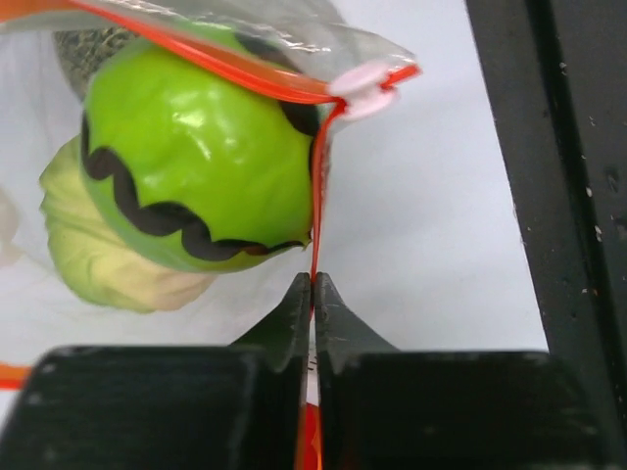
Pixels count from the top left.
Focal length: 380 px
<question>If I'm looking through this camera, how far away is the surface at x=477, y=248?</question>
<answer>Around 26.5 centimetres.</answer>
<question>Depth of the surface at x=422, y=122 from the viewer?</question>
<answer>It's about 26.0 centimetres away.</answer>
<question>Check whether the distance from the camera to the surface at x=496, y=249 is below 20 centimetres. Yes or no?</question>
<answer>no</answer>
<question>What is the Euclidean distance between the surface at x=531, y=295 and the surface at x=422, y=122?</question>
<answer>I'd say 14.0 centimetres.</answer>
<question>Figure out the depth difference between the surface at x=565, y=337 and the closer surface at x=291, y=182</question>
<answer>Depth difference is 13.8 centimetres.</answer>
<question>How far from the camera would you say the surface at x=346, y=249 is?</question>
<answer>Maybe 29.3 centimetres.</answer>
